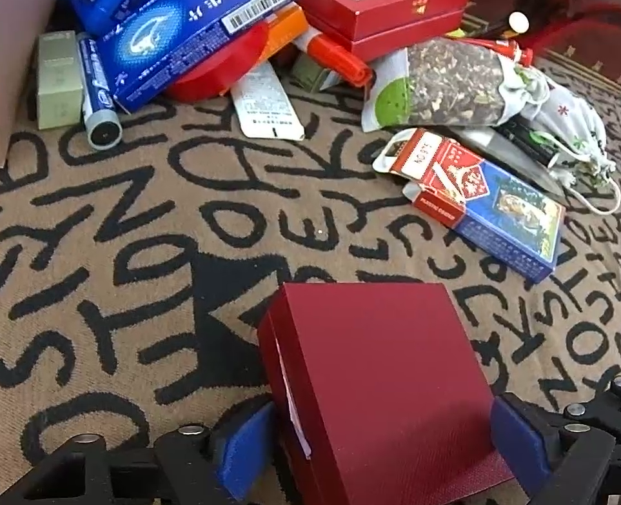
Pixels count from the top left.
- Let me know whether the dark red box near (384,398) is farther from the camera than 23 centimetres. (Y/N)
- N
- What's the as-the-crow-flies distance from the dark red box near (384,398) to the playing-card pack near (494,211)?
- 16.5 centimetres
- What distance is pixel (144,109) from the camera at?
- 24.2 centimetres
